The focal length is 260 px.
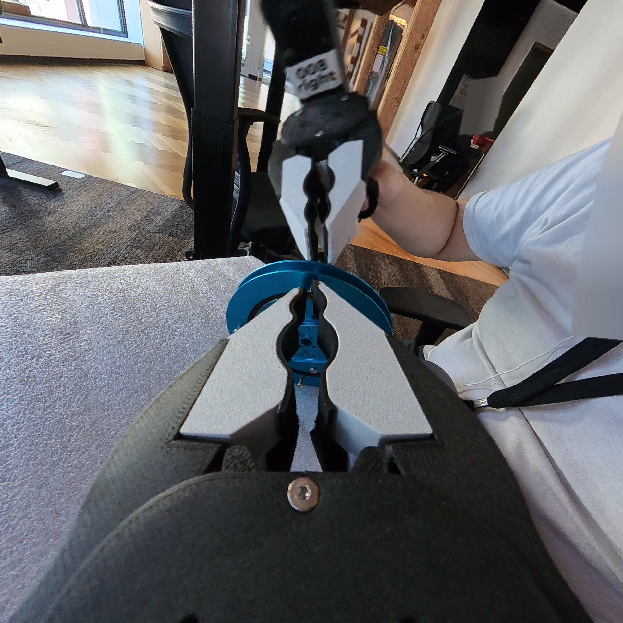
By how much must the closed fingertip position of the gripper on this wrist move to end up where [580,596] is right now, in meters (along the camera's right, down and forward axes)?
(0.222, 0.249, 0.063)

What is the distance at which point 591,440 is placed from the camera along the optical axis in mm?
209

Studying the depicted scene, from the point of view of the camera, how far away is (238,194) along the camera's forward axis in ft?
2.738

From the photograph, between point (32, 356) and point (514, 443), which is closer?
point (32, 356)

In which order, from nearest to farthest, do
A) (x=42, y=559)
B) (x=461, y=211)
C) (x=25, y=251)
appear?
(x=42, y=559), (x=461, y=211), (x=25, y=251)

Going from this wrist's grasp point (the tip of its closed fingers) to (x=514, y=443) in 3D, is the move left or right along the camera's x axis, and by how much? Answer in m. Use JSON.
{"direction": "right", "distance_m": 0.192}

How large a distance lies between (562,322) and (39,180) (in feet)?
7.546

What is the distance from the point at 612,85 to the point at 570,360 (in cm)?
333.8

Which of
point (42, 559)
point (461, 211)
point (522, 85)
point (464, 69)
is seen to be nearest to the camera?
point (42, 559)

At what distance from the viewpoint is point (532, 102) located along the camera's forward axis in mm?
2724

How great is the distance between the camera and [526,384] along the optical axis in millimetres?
244

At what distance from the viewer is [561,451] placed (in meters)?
0.222

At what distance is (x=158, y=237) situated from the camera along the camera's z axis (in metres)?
1.476

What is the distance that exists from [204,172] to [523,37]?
5963 millimetres

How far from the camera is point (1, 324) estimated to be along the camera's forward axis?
195mm

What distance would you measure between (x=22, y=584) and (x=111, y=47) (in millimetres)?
6955

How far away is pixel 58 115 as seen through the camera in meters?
2.323

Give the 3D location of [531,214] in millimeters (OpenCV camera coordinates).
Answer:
(268, -118, 318)

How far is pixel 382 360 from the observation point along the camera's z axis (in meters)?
0.085

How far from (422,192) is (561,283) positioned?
19.7cm

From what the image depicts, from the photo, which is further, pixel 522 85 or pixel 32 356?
pixel 522 85

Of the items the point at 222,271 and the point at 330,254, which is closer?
the point at 330,254

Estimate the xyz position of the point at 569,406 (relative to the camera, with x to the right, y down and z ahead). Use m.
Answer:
(0.224, 0.082, 0.227)

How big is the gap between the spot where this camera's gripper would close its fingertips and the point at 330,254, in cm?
3.3

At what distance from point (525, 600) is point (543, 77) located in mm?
4274

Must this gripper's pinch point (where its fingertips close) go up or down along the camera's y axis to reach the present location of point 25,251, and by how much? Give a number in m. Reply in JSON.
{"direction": "up", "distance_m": 0.245}

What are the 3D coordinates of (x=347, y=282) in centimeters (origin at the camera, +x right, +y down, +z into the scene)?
(2.2, -1.8, 15.8)
